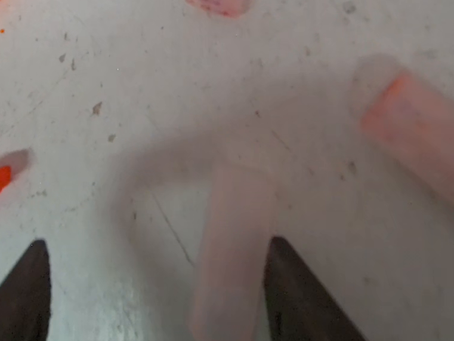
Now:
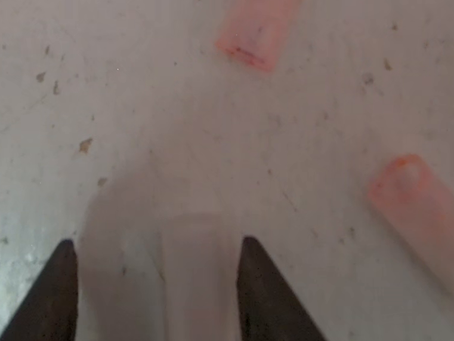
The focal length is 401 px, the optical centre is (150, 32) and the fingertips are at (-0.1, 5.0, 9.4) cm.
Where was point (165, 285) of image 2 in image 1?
[170, 227]
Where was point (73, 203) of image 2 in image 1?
[90, 158]
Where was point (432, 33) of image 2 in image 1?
out of view
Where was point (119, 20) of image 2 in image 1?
[115, 1]
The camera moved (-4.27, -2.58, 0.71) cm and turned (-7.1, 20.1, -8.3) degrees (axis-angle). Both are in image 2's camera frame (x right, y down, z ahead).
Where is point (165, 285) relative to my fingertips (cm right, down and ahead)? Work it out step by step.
In image 1: (170, 227)
Lens distortion: small
Without the rotation = (170, 227) rotated by (7.1, -20.1, 8.3) degrees = (3, 168)
Shift in x = 3 - 165 = -162 px
Pixels from centre = 3 - 150 = -147 px
Depth = (focal length × move right - pixels from centre × move ahead) / shift = (401 × (-4.27) - (-147) × 0.71) / (-162) = (-1712.27 - (-104.37)) / (-162) = -1607.9 / (-162) = 9.9 cm
Right of the camera ≈ 0.4 cm
Down from the camera ≈ 5.9 cm
Offset = (right, down, depth) - fingertips = (0.4, 5.9, 9.9) - (-0.1, 5.0, 9.4) = (0.5, 0.9, 0.5) cm
Is that point where the fingertips would close? yes
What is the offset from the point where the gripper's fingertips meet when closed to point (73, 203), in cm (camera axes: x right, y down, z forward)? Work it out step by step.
In image 1: (90, 158)
Lens distortion: small
Without the rotation = (90, 158) rotated by (7.1, -20.1, 8.3) degrees = (-81, 96)
Shift in x = -81 - 73 = -154 px
Pixels from centre = -81 - 150 = -231 px
Depth = (focal length × move right - pixels from centre × move ahead) / shift = (401 × (-4.27) - (-231) × 0.71) / (-154) = (-1712.27 - (-164.01)) / (-154) = -1548.26 / (-154) = 10.1 cm
Right of the camera ≈ -1.9 cm
Down from the camera ≈ 4.0 cm
Offset = (right, down, depth) - fingertips = (-1.9, 4.0, 10.1) - (-0.1, 5.0, 9.4) = (-1.8, -1.0, 0.7) cm
Is that point where the fingertips would close? maybe
